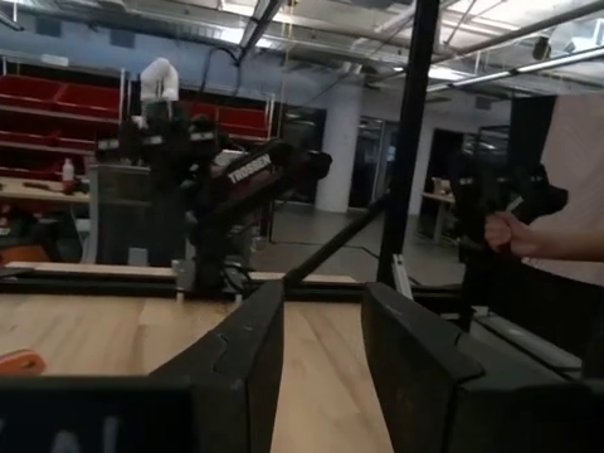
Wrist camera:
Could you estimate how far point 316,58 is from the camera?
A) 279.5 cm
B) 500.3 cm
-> B)
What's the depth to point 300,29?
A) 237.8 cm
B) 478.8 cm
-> B)
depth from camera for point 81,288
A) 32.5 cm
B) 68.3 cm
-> B)
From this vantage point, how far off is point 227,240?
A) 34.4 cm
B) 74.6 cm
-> B)
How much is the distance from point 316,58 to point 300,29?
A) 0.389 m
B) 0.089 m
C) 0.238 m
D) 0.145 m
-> A)
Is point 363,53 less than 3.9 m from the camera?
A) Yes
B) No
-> B)
